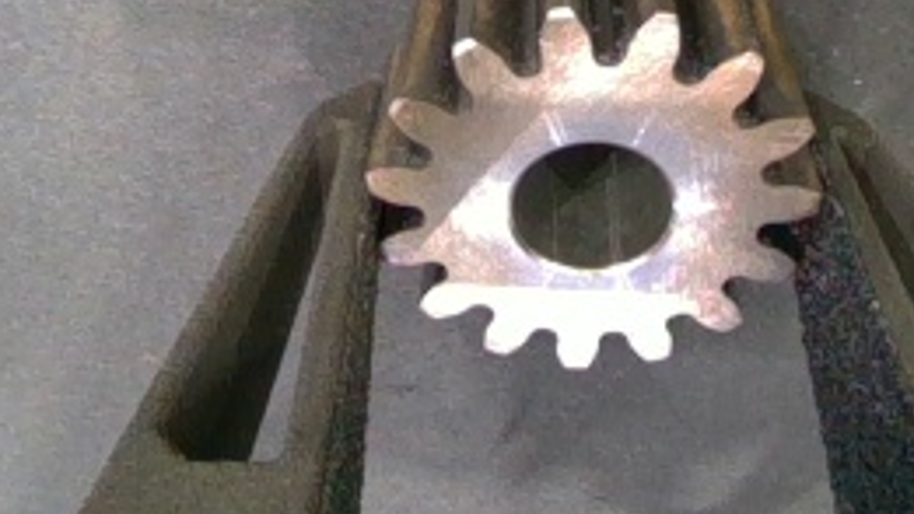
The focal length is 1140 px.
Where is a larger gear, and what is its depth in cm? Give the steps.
Location: (635, 215)
Edge pixels: (387, 202), (789, 68)
Apparent size = sqrt((789 - 387)^2 + (202 - 68)^2) = 424 px
Real size ≈ 3.9 cm
Distance from the camera = focal length * real size / apparent size = 1140 * 3.9 / 424 = 10.5 cm
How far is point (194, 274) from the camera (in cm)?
14.5
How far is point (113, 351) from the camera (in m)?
0.15
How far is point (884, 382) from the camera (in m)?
0.09
